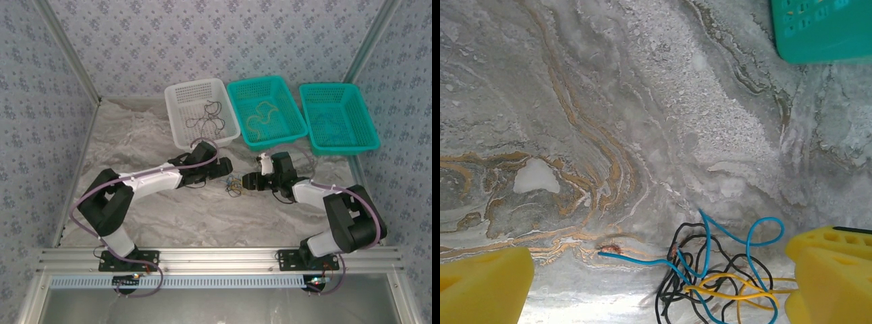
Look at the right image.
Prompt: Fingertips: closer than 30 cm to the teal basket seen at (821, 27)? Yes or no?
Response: Yes

